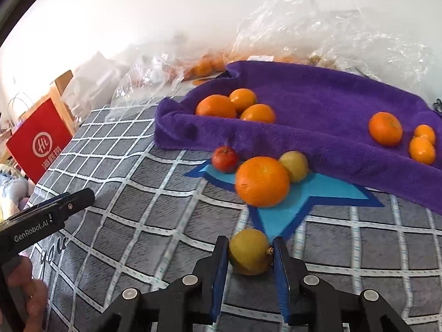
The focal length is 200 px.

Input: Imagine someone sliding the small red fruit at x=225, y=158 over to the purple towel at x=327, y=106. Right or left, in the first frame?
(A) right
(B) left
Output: A
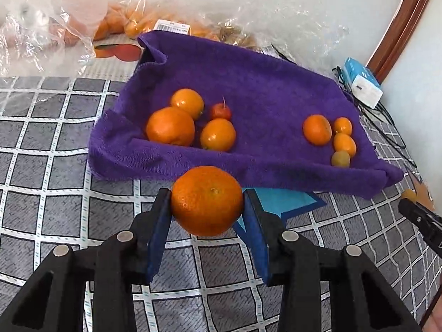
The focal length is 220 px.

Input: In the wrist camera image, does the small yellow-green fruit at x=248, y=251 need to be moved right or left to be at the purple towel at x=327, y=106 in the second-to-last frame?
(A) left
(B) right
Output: B
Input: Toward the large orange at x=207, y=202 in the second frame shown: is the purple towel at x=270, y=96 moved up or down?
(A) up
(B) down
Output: B
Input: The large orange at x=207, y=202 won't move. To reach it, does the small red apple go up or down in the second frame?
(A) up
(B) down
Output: B
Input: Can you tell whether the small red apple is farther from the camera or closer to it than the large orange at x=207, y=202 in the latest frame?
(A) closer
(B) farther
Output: B
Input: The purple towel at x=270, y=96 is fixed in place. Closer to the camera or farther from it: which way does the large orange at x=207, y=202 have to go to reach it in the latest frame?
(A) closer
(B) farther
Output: B
